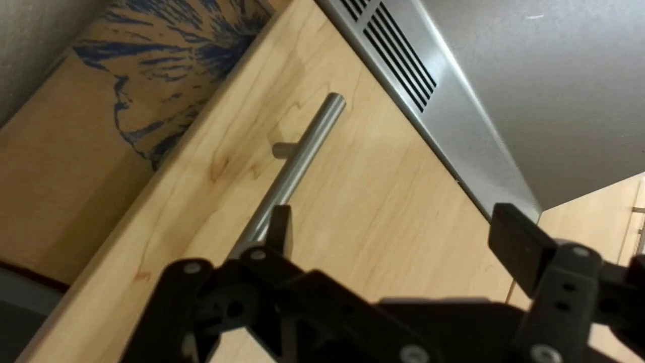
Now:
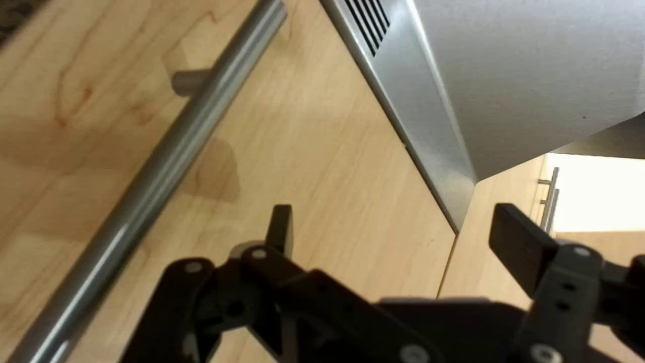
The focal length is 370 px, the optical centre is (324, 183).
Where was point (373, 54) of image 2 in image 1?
[421, 110]
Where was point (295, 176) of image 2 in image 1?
[357, 209]
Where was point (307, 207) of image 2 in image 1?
[367, 234]
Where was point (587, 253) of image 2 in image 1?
on the gripper
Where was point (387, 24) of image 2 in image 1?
[433, 85]
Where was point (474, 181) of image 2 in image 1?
[539, 210]
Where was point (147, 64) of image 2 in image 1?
[258, 141]
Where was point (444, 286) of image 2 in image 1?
hidden
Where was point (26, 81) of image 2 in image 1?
[197, 159]
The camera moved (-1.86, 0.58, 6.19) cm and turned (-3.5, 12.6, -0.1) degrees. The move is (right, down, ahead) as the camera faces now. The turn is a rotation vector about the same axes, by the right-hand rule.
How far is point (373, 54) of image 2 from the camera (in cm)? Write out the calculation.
Match in image 1: (421, 110)
Lens distortion: small
Corrected for the turn = (421, 110) rotated by (3.5, -12.6, 0.1) degrees = (338, 89)
Parallax in x = 338 - 373 = -35 px
Pixels from centre = 338 - 324 = 14 px
Depth = (focal length · move right - pixels from centre · move ahead) / parallax = (370 · (-1.86) - 14 · 6.19) / (-35) = (-688.2 - 86.66) / (-35) = -774.86 / (-35) = 22.1 cm
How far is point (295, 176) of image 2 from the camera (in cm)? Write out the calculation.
Match in image 1: (357, 209)
Lens distortion: small
Corrected for the turn = (357, 209) rotated by (3.5, -12.6, 0.1) degrees = (275, 186)
Parallax in x = 275 - 295 = -20 px
Pixels from centre = 275 - 324 = -49 px
Depth = (focal length · move right - pixels from centre · move ahead) / parallax = (370 · (-1.86) - (-49) · 6.19) / (-20) = (-688.2 - (-303.31)) / (-20) = -384.89 / (-20) = 19.2 cm
